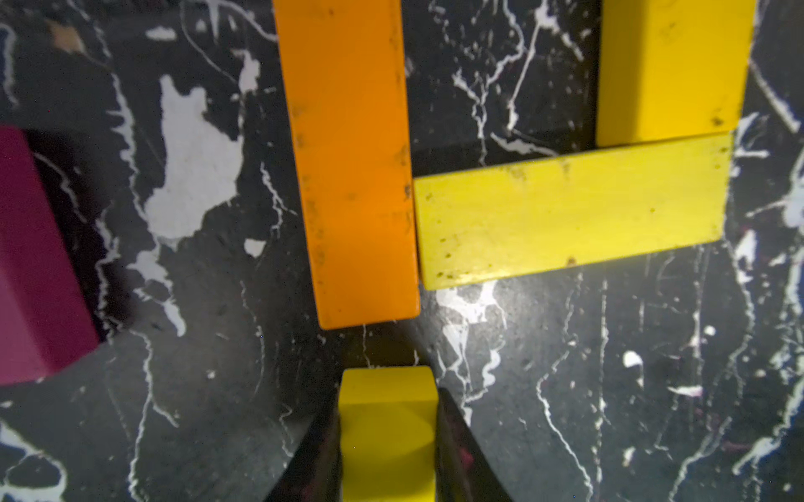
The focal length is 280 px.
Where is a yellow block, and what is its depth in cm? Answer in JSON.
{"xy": [532, 216], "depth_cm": 7.5}
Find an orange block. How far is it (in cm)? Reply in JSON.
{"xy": [341, 55], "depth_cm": 6.4}
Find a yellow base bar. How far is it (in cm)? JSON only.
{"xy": [389, 398], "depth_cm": 8.0}
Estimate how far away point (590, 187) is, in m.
0.074
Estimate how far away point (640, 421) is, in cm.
11.1
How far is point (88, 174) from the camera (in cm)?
7.7
